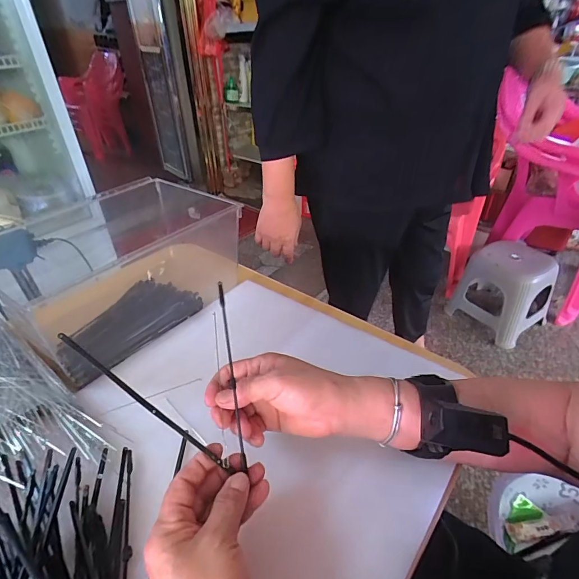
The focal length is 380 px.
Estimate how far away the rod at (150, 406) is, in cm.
29.3
